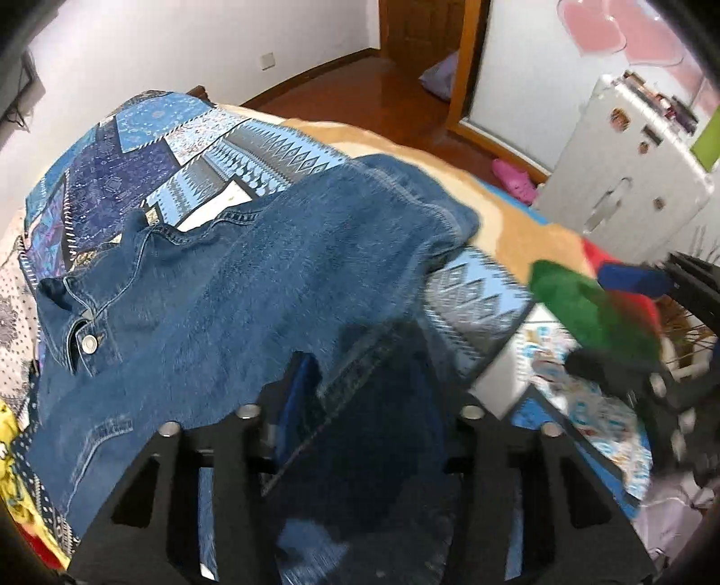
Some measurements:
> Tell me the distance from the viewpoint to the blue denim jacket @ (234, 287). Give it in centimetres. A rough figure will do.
14
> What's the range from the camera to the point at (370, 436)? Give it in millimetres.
116
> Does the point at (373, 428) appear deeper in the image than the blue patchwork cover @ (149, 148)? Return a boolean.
false
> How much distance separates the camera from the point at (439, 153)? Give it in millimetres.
965
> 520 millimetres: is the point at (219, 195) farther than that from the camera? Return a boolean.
false
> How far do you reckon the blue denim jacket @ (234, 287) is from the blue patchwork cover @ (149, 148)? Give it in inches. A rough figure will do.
16
